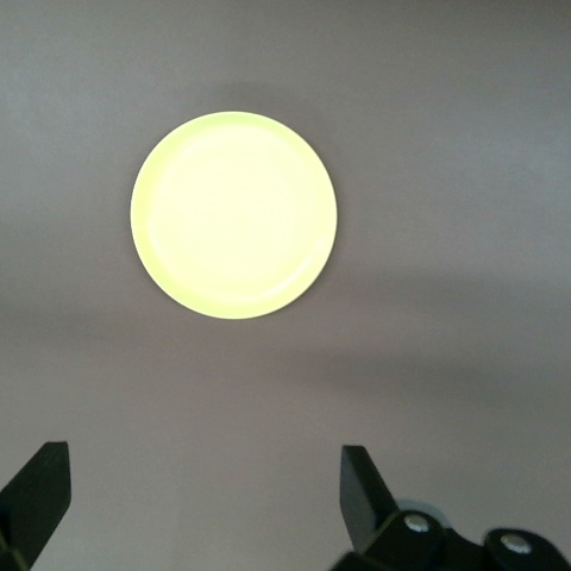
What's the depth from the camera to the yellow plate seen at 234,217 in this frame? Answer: 43.1 centimetres.
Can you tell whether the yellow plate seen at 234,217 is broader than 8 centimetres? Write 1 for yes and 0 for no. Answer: 1
